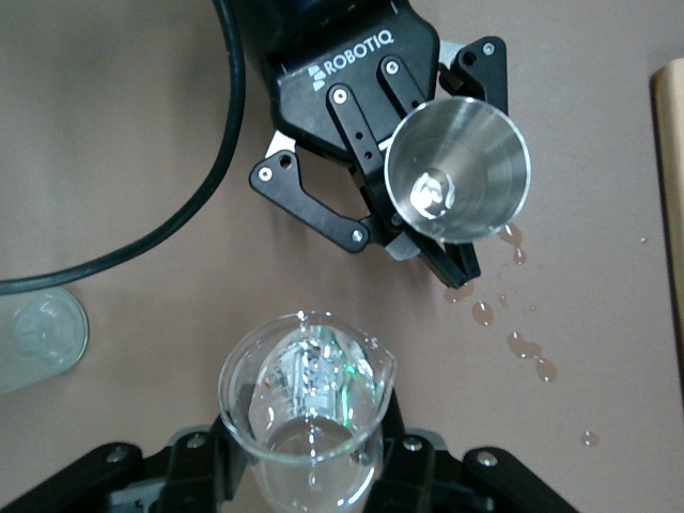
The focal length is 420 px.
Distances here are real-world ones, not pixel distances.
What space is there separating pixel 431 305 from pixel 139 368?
0.224 metres

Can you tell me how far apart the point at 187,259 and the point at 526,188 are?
24.3 centimetres

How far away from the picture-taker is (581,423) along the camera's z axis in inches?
10.37

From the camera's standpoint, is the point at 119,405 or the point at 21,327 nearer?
the point at 21,327

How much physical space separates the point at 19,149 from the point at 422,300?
1.098 feet

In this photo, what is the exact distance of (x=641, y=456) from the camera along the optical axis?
258 millimetres

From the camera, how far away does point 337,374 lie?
14.3 centimetres

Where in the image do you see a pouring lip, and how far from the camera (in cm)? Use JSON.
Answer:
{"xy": [308, 385], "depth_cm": 14.0}

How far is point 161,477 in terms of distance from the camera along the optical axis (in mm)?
108

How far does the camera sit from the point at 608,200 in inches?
10.10

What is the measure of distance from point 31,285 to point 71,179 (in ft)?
0.523

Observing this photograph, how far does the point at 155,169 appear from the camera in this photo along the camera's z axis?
0.307 metres

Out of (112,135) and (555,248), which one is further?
(112,135)

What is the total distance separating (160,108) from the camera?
0.999 feet

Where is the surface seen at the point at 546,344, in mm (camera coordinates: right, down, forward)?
(131, 56, 266)

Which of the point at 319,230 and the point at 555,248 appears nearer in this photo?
the point at 319,230

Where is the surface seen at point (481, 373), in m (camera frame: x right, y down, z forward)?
(0.091, 0.076, 0.273)

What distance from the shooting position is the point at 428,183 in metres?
0.179
